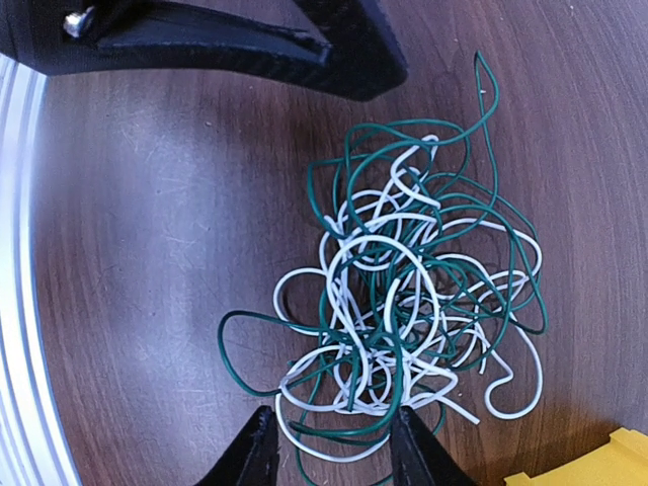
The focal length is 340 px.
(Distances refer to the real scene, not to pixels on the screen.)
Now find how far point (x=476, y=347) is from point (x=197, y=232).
~15.6cm
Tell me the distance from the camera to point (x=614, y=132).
~17.9cm
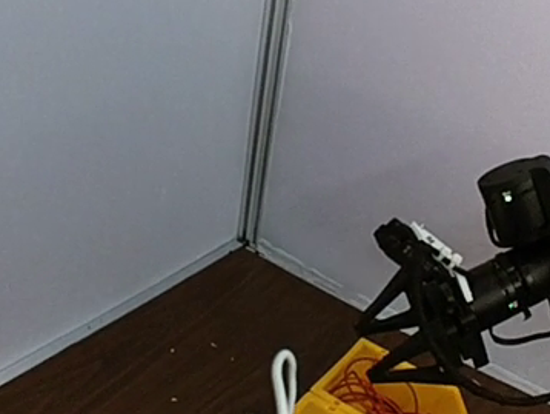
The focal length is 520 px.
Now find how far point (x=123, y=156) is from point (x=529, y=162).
~48.9cm
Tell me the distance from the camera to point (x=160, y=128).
~69.7cm
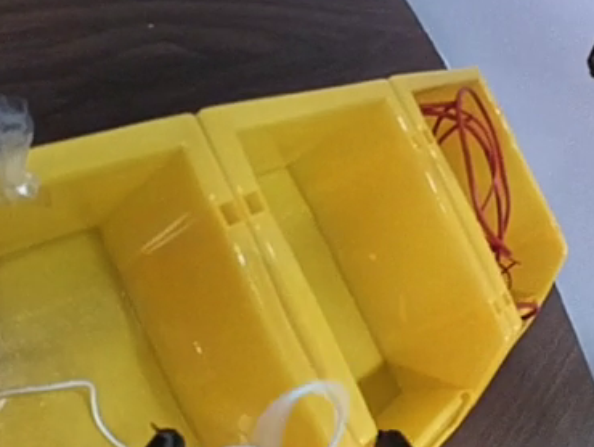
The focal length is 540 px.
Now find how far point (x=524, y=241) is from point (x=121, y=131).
~28.1cm
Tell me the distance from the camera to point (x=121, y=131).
~14.6cm
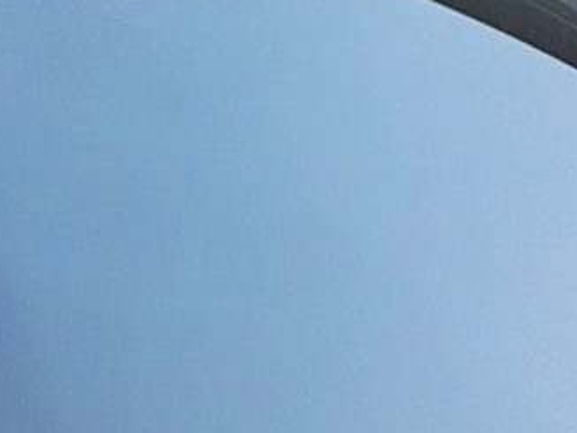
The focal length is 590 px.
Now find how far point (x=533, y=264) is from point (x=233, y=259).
~34.8cm
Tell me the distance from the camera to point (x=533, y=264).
~64.7cm
